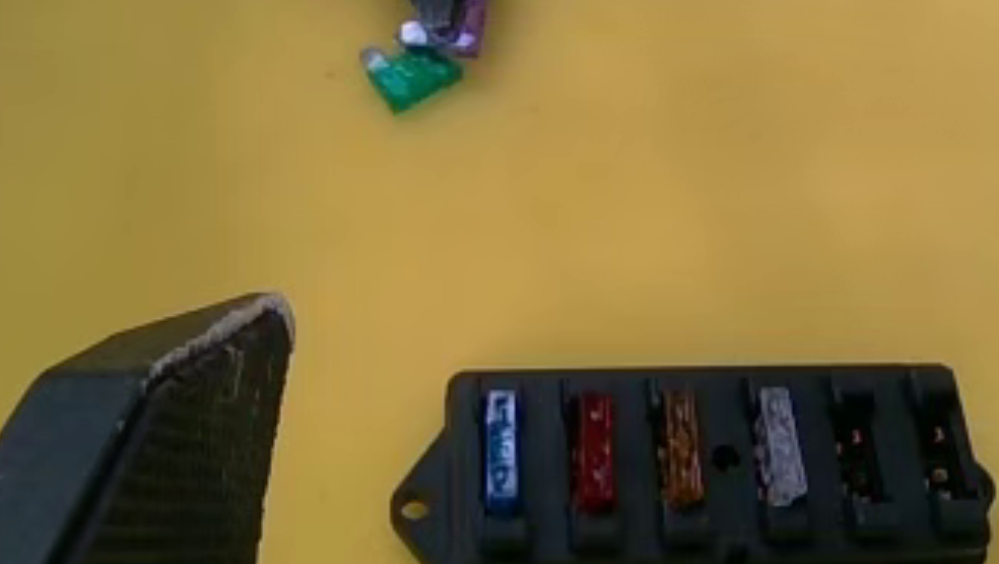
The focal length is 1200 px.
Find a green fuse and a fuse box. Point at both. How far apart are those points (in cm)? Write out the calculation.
Green fuse: pixel (412, 77), depth ≈ 25.0 cm
Fuse box: pixel (714, 510), depth ≈ 18.9 cm
Offset in the image plane ≈ 9.5 cm
Depth offset = 25.0 - 18.9 = 6.1 cm
Distance = √(offset in the image plane² + depth offset²) = √(9.5² + 6.1²) = 11.3 cm
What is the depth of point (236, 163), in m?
0.238
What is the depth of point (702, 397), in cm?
20.1
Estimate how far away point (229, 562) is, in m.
0.087
